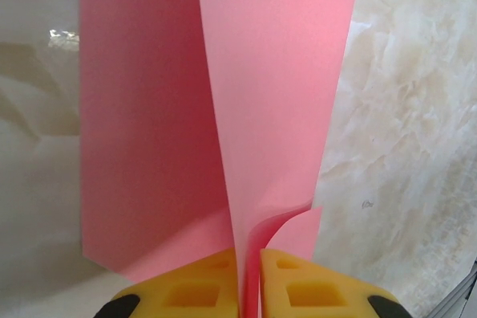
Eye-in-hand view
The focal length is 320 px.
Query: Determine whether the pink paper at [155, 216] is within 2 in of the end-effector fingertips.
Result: yes
